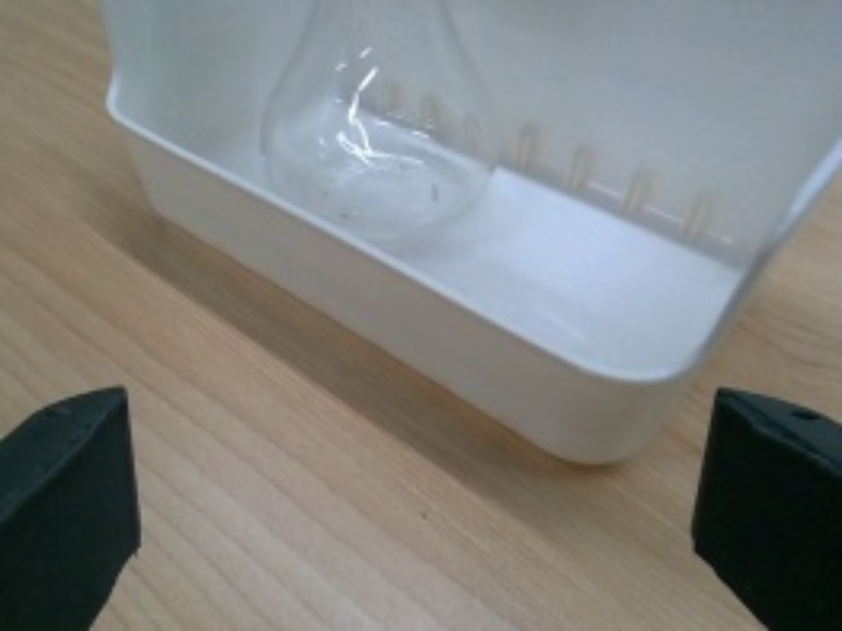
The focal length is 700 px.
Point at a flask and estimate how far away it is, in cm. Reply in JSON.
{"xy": [382, 123], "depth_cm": 32.1}
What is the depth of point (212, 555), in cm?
18.9
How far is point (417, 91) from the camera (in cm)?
30.8
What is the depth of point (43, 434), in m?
0.083
